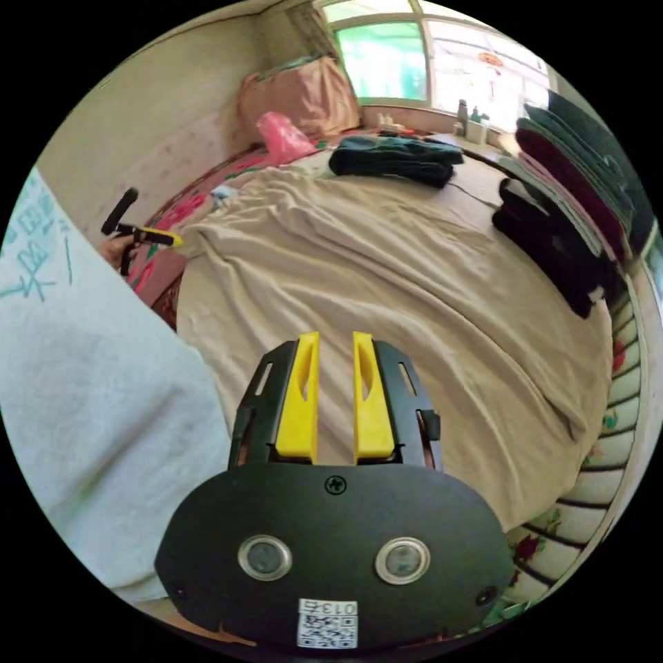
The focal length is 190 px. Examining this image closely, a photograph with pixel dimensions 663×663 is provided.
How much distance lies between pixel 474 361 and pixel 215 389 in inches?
16.41

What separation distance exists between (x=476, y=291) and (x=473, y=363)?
14.3cm

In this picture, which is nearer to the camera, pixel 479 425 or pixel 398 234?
pixel 479 425

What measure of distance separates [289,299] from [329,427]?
21.1 centimetres

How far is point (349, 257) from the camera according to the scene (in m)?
0.34

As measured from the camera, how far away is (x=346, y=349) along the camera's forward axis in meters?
0.28

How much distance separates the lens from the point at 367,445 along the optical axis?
61 millimetres

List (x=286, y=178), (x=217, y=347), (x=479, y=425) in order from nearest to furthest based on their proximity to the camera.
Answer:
1. (x=479, y=425)
2. (x=217, y=347)
3. (x=286, y=178)

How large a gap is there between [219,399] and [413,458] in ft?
1.05

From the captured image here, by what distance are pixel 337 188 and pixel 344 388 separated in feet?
1.77

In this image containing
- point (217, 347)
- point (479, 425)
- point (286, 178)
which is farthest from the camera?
point (286, 178)

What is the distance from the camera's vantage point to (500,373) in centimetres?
22.2

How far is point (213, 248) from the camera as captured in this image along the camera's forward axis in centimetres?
41.0

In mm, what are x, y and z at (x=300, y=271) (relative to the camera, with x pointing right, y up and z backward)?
(-62, 123, -347)

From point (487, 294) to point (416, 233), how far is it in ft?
0.64

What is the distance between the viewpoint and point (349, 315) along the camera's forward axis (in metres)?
0.29

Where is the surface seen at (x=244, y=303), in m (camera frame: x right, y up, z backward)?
(-0.166, 0.062, -0.339)

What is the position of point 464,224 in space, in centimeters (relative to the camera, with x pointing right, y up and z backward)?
(32.6, 27.8, -36.3)

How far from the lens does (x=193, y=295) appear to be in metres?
0.38

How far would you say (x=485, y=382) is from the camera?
8.76 inches

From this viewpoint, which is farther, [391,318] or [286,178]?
[286,178]

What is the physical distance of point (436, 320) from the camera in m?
0.27

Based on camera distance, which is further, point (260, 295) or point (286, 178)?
point (286, 178)
